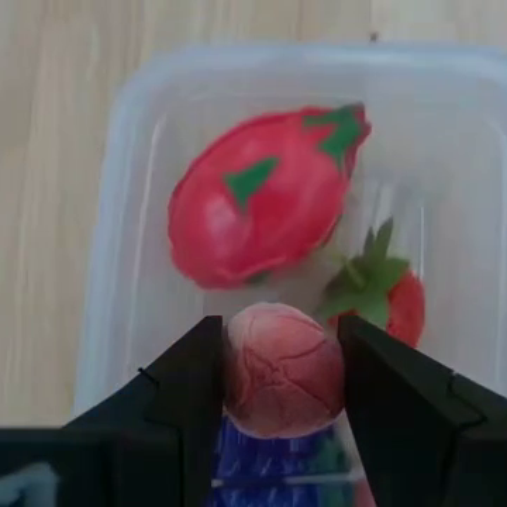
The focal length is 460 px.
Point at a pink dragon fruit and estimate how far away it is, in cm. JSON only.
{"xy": [254, 197], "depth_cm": 12.9}
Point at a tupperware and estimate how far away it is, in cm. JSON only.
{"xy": [134, 169], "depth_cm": 14.4}
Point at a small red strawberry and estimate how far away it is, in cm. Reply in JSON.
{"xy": [390, 296], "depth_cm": 13.6}
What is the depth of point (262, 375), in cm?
9.3
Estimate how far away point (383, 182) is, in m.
0.168
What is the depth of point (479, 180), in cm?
16.4
